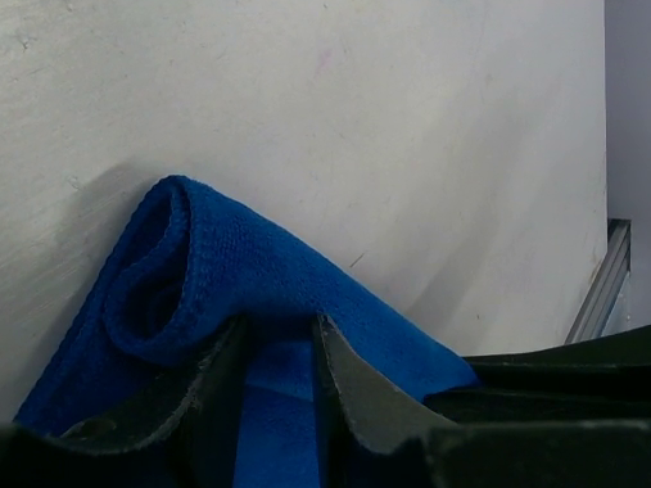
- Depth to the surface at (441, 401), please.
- 193 mm
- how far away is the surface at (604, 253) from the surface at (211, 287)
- 564 mm
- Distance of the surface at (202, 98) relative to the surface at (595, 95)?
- 436 mm
